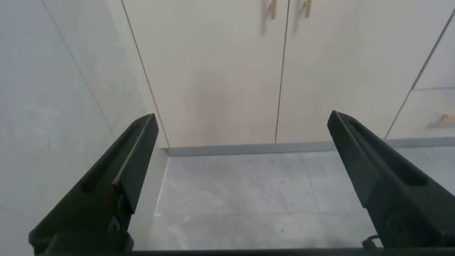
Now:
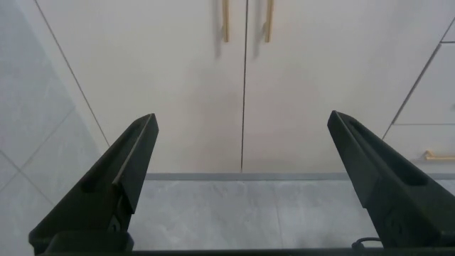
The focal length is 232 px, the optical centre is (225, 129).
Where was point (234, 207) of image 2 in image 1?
[268, 175]
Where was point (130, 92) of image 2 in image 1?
[186, 67]
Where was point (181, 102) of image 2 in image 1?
[229, 75]
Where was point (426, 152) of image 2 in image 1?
[444, 115]
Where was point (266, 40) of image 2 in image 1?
[306, 16]
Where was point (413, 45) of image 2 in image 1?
[430, 14]
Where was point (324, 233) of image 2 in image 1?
[352, 193]
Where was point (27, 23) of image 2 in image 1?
[111, 9]
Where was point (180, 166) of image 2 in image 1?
[221, 138]
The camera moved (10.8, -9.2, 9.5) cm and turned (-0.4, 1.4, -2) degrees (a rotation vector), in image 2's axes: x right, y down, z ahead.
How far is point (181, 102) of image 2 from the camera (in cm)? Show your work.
In image 1: (229, 75)
Lens distortion: small
Corrected for the turn = (229, 75) rotated by (0.4, -1.4, 2) degrees = (225, 73)
Parallax in x = 225 − 181 = 44 px
Pixels from centre = 225 − 225 = 0 px
Depth = (focal length × move right − pixels from centre × move ahead) / parallax = (232 × 10.8 − 0 × 9.5) / 44 = (2505.6 − 0) / 44 = 2505.6 / 44 = 56.9 cm
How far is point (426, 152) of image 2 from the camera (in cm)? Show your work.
In image 1: (444, 115)
Lens distortion: too large to triangulate
Depth by eye ≈ 67.9 cm
